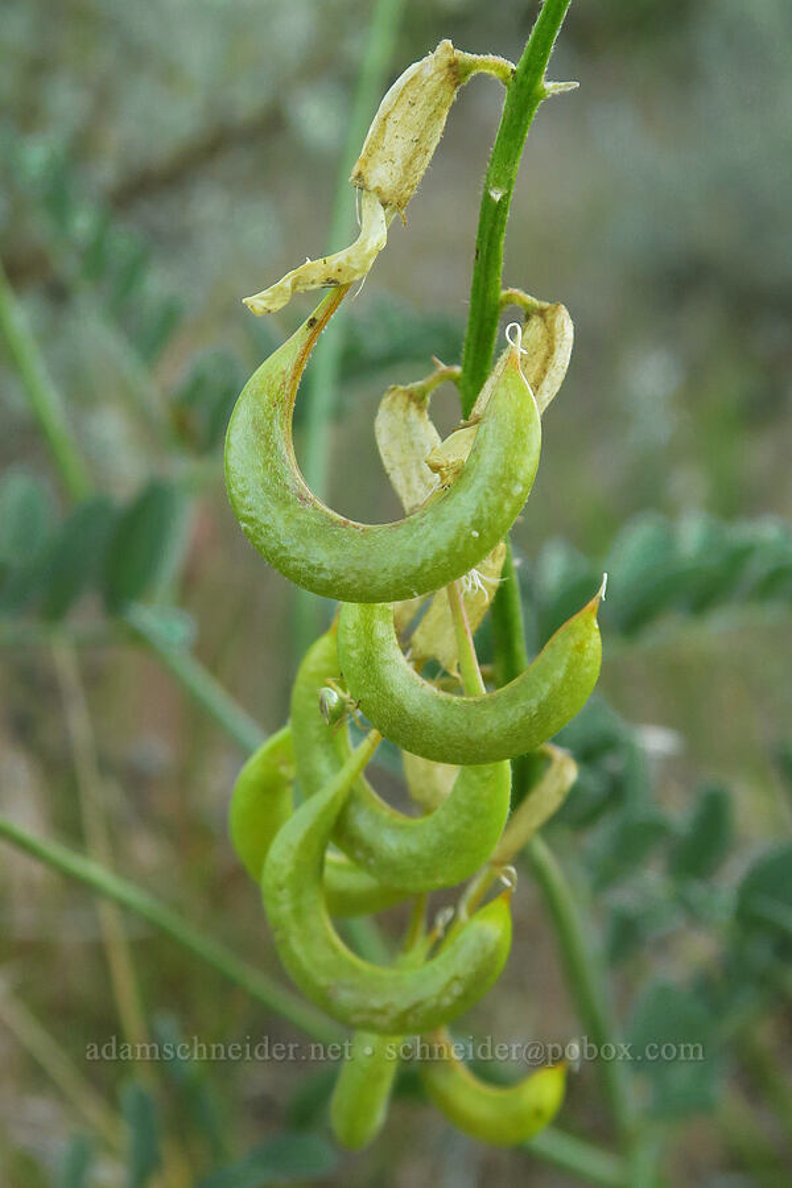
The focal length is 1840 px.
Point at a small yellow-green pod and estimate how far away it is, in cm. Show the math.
Pixel: (374, 545)
Edges: (226, 479), (527, 495)
Apparent size = sqrt((527 - 226)**2 + (495 - 479)**2) = 301 px
True size ~ 2.0 cm
Depth = focal length * true size / apparent size = 1840 * 2.0 / 301 = 12.2 cm
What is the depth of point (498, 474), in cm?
12.1
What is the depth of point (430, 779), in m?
0.153
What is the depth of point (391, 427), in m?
0.148
